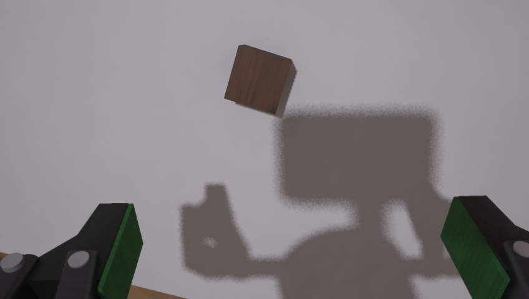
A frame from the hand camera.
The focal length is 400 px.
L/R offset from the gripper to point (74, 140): left 4 in
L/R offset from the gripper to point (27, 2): left 5 in
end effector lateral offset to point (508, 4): right 4 in
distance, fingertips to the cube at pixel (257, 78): 3 in
